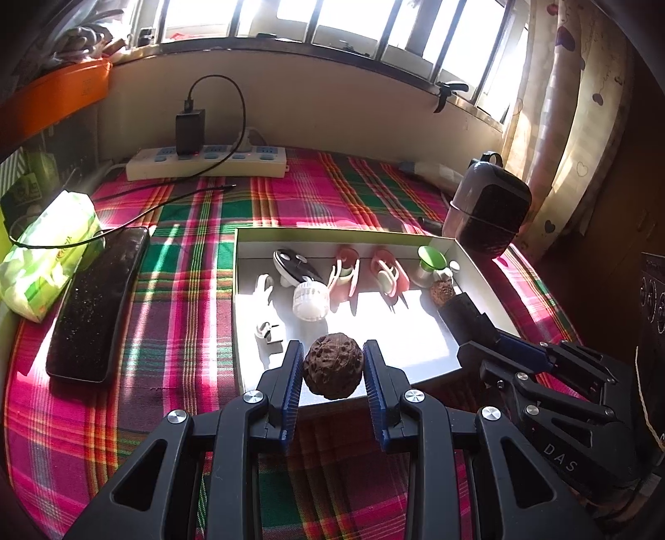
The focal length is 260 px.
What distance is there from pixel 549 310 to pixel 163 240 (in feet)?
1.797

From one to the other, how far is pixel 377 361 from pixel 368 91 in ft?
1.666

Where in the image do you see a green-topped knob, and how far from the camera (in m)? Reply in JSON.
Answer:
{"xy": [430, 260], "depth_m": 0.242}

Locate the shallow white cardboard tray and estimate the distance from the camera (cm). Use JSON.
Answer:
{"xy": [416, 364], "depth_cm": 19.3}

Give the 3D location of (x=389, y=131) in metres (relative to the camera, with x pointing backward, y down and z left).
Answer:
(-0.472, -0.325, -0.123)

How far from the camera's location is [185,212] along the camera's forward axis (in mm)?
252

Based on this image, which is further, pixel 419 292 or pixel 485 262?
pixel 485 262

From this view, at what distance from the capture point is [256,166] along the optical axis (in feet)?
1.078

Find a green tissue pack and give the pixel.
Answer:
(50,254)

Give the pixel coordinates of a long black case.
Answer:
[100,303]

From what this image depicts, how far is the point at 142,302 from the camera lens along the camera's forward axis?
0.549ft

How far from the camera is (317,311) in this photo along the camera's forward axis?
185 mm

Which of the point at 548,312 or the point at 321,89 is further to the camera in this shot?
the point at 321,89

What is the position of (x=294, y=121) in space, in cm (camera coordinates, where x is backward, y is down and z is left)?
(-41.5, -30.7, 7.3)

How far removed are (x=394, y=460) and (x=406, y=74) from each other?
603mm

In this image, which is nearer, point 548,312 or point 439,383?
point 439,383

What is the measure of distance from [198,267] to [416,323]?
201 mm

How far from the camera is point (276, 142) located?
43.8 cm

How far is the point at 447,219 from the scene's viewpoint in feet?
1.029

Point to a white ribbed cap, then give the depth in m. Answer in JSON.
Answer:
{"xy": [311, 300], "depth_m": 0.181}

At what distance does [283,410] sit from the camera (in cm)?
7.4

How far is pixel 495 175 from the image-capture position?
246 mm
